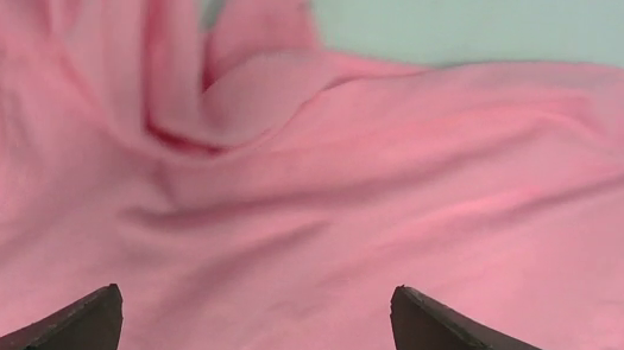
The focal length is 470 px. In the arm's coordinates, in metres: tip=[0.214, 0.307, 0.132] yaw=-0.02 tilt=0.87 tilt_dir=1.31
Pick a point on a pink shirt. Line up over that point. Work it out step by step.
Pink shirt: at (245, 173)
Going straight down, the gripper lands at: (204, 265)
Gap right in the image ≈ 0.023 m
Gap up in the image ≈ 0.050 m
Image right, in the arm's axes = (cos(yaw), sin(yaw)) = (cos(-0.02), sin(-0.02)) = (1.000, -0.020)
Image up, in the arm's axes = (-sin(yaw), cos(yaw)) = (0.020, 1.000)
Move = gap right × image right + gap up × image up = 0.023 × (1.000, -0.020) + 0.050 × (0.020, 1.000) = (0.024, 0.050) m
Goal = tip + move = (0.214, 0.307) + (0.024, 0.050) = (0.238, 0.357) m
Length of the move = √(0.024² + 0.050²) = 0.055 m
Lined up already (within 0.02 m)? 0.055 ≥ 0.02, so no
